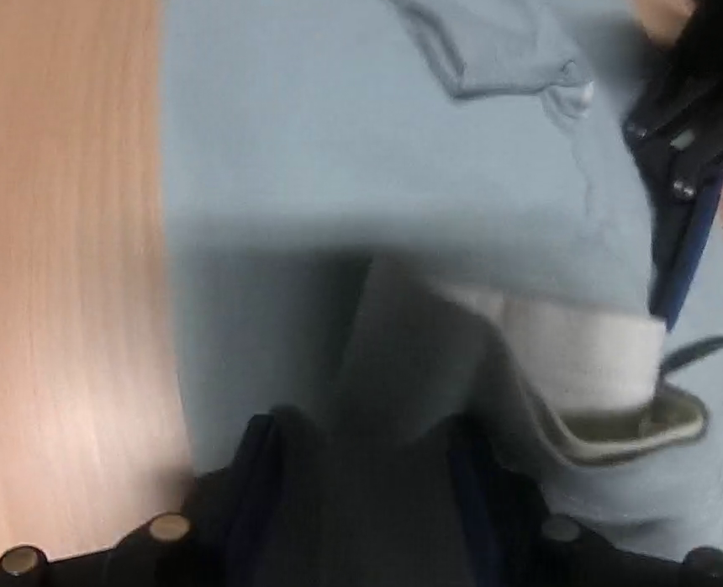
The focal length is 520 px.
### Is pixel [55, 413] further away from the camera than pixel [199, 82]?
no

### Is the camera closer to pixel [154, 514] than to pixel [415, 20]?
yes

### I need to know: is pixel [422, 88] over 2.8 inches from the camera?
yes

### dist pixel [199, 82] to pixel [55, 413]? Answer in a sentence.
The distance is about 4.3 inches.

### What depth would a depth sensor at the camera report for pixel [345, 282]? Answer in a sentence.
It's 5.7 inches away.

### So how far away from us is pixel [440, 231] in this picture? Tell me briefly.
About 5.9 inches from the camera.

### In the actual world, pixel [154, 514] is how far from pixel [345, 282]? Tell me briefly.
Just about 3.3 inches.

